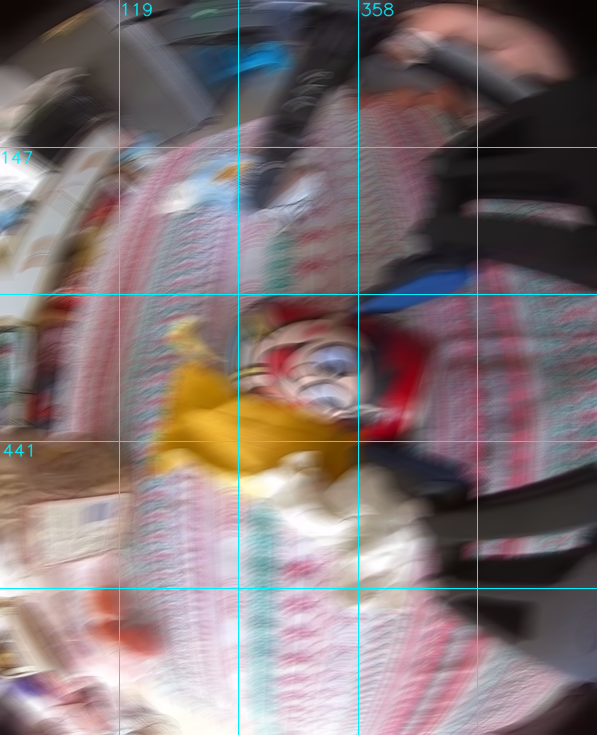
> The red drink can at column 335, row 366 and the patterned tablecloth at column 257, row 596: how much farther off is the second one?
The patterned tablecloth at column 257, row 596 is 1.6 in farther back.
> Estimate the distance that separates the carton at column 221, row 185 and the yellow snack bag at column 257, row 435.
Around 7.6 in, point to point.
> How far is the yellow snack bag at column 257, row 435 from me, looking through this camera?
Around 5.5 in.
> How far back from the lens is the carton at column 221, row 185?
7.3 in or so.
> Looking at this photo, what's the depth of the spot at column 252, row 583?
Estimated at 5.8 in.
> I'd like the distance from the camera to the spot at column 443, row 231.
The camera is 2.4 in from the spot at column 443, row 231.
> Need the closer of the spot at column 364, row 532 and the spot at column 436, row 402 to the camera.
The spot at column 364, row 532 sits closer.
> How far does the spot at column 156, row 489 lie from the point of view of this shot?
Approximately 7.2 in.
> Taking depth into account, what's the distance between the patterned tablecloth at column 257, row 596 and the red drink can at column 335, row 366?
Somewhere around 6.1 in.
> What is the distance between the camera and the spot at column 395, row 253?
About 6.6 in.
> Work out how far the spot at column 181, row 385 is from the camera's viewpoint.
The camera is 6.6 in from the spot at column 181, row 385.
